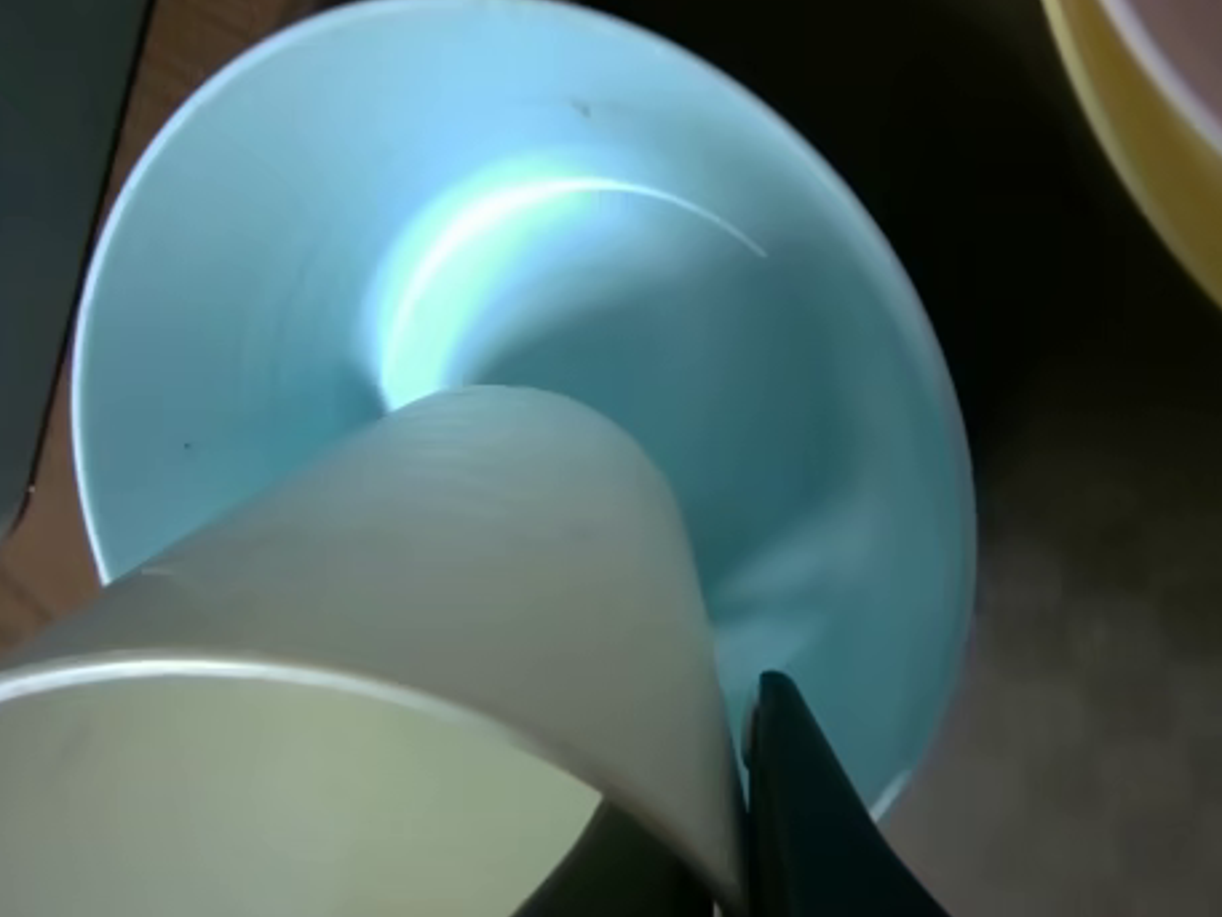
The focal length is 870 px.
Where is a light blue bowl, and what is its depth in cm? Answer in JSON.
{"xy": [466, 193], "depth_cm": 13.2}
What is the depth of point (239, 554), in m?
0.08
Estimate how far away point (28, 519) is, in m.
0.19
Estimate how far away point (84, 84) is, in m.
0.15
